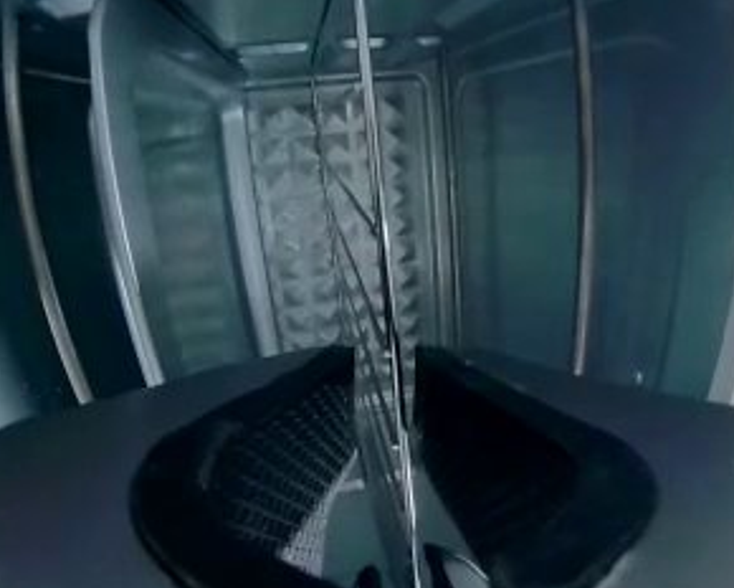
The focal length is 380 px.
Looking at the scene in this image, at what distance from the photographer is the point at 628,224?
0.408 ft

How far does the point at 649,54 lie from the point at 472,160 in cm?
16.0

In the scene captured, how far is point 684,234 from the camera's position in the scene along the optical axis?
103 millimetres

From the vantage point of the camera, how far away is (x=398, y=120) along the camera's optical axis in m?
0.274

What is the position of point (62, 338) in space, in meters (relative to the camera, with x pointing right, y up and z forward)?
(-0.105, -0.023, 0.121)

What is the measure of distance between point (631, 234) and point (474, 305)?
0.178m

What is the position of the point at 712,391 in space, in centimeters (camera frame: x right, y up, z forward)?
(11.2, -4.2, 10.7)

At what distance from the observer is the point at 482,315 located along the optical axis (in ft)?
0.959

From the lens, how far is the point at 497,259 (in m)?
0.250

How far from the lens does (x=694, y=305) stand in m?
0.107

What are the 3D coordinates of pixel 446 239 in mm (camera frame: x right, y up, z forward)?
(65, 43, 309)

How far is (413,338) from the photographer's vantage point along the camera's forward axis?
0.360 metres

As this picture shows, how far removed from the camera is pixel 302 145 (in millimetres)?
282

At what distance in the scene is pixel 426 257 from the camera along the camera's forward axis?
322mm

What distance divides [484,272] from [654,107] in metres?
0.182

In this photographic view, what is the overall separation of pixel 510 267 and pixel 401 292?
0.400ft
